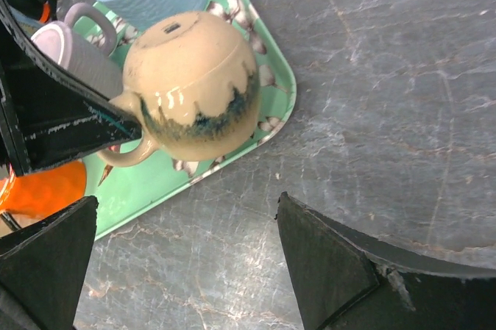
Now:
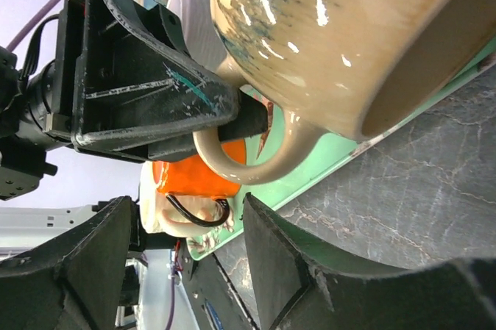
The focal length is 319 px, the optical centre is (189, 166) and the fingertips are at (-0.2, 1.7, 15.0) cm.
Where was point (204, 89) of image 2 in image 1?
[123, 124]
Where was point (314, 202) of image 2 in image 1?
[152, 219]
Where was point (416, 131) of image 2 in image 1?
[224, 173]
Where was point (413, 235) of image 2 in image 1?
[220, 233]
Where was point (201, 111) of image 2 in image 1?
[122, 136]
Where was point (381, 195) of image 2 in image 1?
[202, 211]
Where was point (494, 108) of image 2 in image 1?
[258, 164]
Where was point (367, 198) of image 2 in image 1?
[193, 213]
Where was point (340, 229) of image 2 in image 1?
[172, 236]
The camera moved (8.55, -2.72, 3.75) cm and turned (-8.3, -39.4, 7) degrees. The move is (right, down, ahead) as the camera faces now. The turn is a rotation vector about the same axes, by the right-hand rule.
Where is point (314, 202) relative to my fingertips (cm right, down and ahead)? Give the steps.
Match in image 1: (152, 219)
Lens distortion: small
With the camera's turn undone = (152, 219) rotated by (8.3, 39.4, -7) degrees = (398, 165)
Disparity in x = 398 - 314 = 84 px
Pixels from centre = 398 - 189 = 209 px
Depth = (focal length * move right - pixels from centre * move ahead) / disparity = (319 * 8.55 - 209 * 3.75) / 84 = (2727.45 - 783.75) / 84 = 1943.7 / 84 = 23.1 cm
Right of the camera = (x - centre x) * depth / focal length = (314 - 189) * 23.1 / 319 = 9.1 cm
Down from the camera = (y - centre y) * depth / focal length = (202 - 166) * 23.1 / 319 = 2.6 cm
Offset = (right, down, depth) - fingertips = (9.1, 2.6, 23.1) - (-0.2, 1.7, 15.0) = (9.3, 0.9, 8.1) cm
Is that point where the fingertips would close? no
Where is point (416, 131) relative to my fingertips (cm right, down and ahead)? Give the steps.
Match in image 1: (224, 173)
Lens distortion: small
With the camera's turn undone = (224, 173) rotated by (8.3, 39.4, -7) degrees = (515, 93)
Disparity in x = 515 - 416 = 99 px
Pixels from centre = 515 - 189 = 326 px
Depth = (focal length * move right - pixels from centre * move ahead) / disparity = (319 * 8.55 - 326 * 3.75) / 99 = (2727.45 - 1222.5) / 99 = 1504.95 / 99 = 15.2 cm
Right of the camera = (x - centre x) * depth / focal length = (416 - 189) * 15.2 / 319 = 10.8 cm
Down from the camera = (y - centre y) * depth / focal length = (131 - 166) * 15.2 / 319 = -1.7 cm
Offset = (right, down, depth) - fingertips = (10.8, -1.7, 15.2) - (-0.2, 1.7, 15.0) = (11.0, -3.4, 0.2) cm
Is that point where the fingertips would close? no
